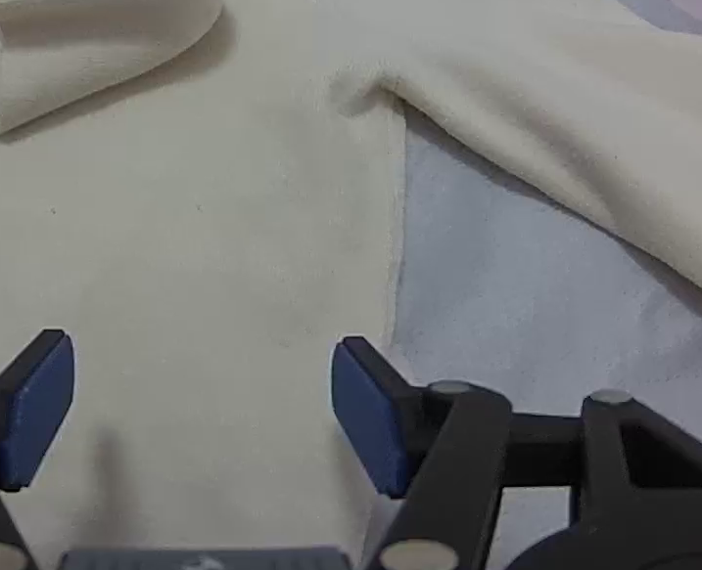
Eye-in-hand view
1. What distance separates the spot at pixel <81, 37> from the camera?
Around 9.0 in.
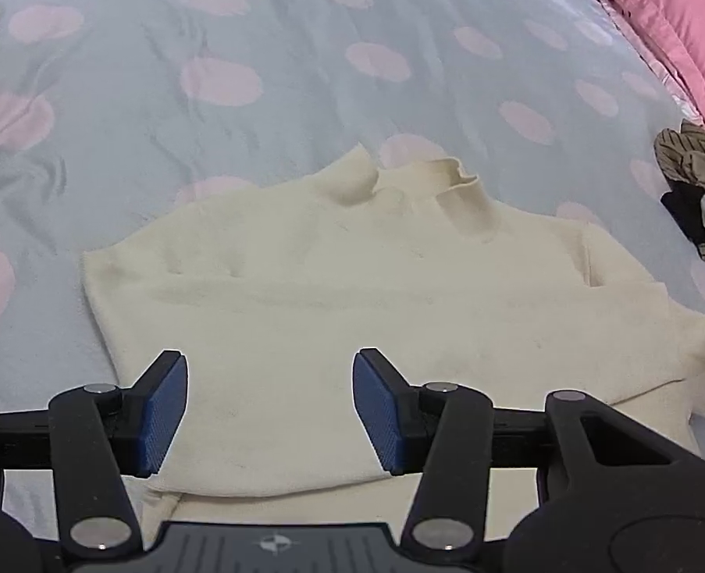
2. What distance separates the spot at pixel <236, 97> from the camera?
Around 18.0 in.
